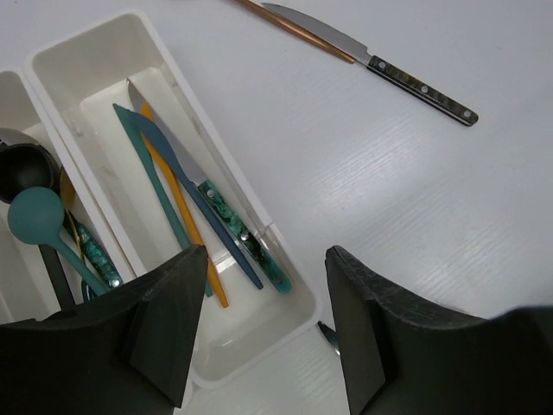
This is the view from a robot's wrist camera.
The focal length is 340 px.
Would you say the teal spoon located at (37,212) is left or right of the gripper?
=> left
Would you say the black-handled knife located at (339,39) is left or right of the gripper?
=> right
Determine if the end effector, advanced 11 centimetres along its pointing direction, would still be short of the black-handled knife located at (339,39). Return a boolean.
=> true
How far does the teal spoon located at (37,212) lie from the point of view of this shot in centimetres?
=> 24.4 centimetres
